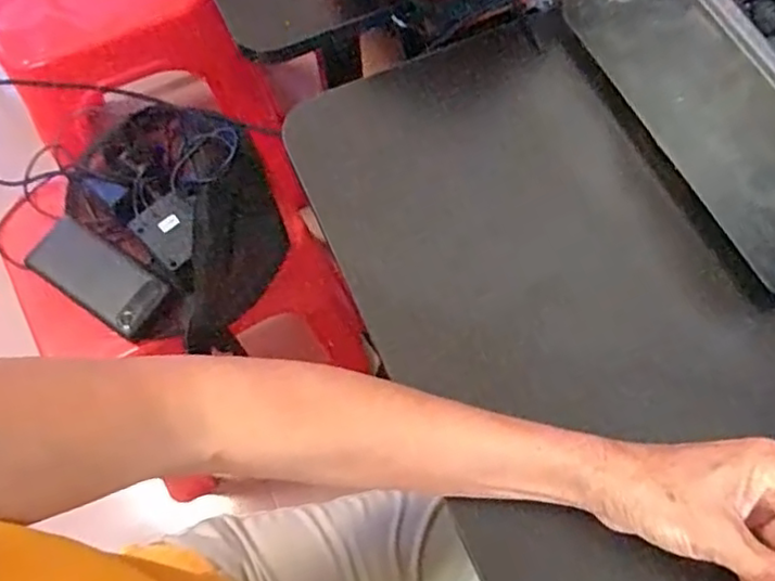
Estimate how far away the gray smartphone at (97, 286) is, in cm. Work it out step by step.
Edge pixels: (42, 238), (152, 319)
True size parallel to the image plane ≈ 14.7 cm
Size in the image = sqrt((152 - 42)^2 + (319 - 238)^2) = 137 px
Focal length ≈ 690 px
Distance from the camera = focal length * true size / size in the image = 690 * 14.7 / 137 = 74.0 cm
